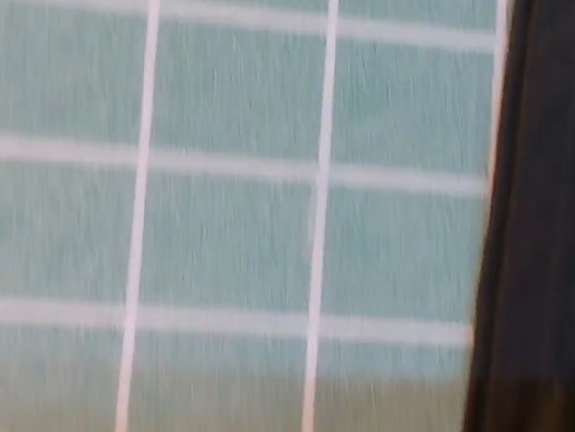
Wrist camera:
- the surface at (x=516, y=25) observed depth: 251 mm.
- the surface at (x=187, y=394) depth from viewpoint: 241 mm.
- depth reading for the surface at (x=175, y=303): 243 mm.
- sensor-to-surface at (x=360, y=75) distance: 250 mm.
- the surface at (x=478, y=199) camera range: 247 mm.
